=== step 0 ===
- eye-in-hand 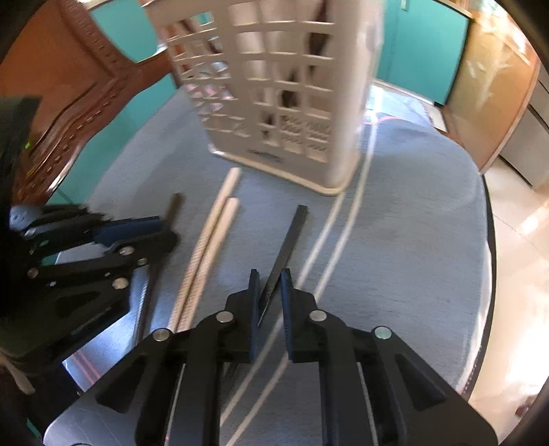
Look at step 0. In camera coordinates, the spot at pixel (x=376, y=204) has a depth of 6 inches.
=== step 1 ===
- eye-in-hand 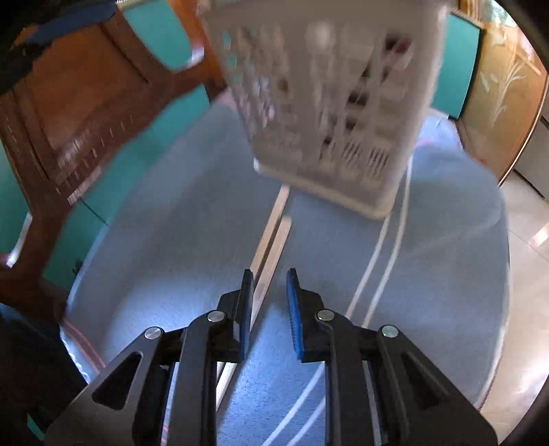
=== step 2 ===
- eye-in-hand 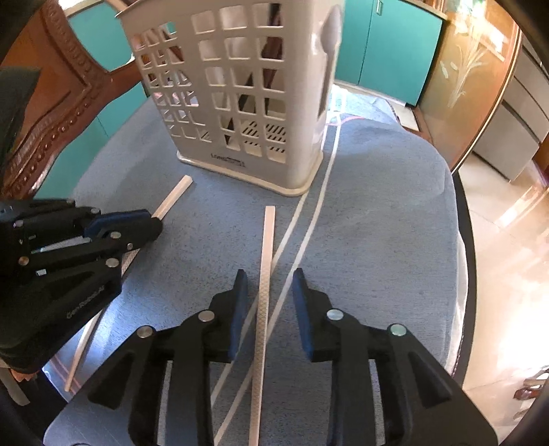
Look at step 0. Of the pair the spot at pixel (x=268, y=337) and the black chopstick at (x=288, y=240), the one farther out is the black chopstick at (x=288, y=240).
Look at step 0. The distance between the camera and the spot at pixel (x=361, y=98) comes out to 4 inches.
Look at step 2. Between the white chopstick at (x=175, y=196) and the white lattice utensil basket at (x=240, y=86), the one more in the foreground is the white lattice utensil basket.
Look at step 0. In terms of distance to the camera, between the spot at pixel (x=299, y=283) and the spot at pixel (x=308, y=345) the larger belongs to the spot at pixel (x=299, y=283).
